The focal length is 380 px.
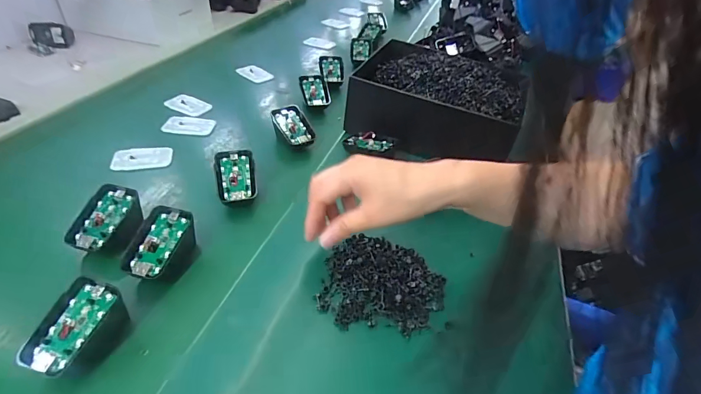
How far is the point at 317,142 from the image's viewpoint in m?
0.548

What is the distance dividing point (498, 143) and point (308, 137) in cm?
24.9

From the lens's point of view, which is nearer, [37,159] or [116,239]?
[116,239]

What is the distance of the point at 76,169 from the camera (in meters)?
0.531

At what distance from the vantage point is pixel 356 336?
1.072ft

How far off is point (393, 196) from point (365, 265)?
0.096m

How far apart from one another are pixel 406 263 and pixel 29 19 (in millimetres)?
856

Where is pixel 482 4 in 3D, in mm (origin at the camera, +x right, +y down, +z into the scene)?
(366, -535, 1056)

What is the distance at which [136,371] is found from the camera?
296mm

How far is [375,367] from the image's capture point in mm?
320

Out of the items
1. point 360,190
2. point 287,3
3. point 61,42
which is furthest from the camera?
point 287,3

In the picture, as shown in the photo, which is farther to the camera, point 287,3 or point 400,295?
point 287,3

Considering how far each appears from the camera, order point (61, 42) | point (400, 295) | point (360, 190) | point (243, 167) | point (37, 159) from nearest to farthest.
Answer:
point (360, 190) → point (400, 295) → point (243, 167) → point (37, 159) → point (61, 42)

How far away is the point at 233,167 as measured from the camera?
0.441m

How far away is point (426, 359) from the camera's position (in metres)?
0.318

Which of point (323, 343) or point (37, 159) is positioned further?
point (37, 159)

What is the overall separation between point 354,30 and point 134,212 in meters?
0.803

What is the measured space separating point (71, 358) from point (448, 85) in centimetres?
51.0

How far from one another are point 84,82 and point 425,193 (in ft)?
2.173

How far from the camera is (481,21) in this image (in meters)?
0.823

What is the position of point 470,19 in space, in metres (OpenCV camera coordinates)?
(0.263, -0.389, 0.834)

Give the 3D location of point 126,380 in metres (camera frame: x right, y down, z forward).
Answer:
(-0.172, 0.141, 0.292)

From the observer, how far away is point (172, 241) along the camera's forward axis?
355 millimetres
